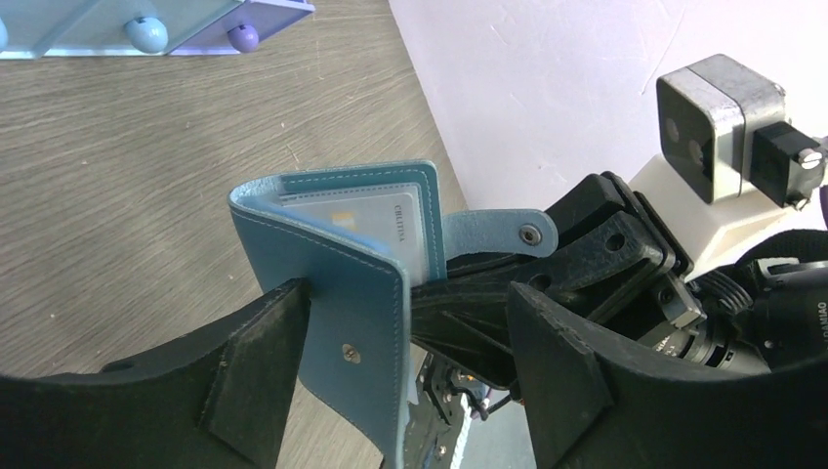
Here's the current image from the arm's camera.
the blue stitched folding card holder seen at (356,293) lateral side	left
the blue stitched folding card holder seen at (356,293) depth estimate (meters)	0.128
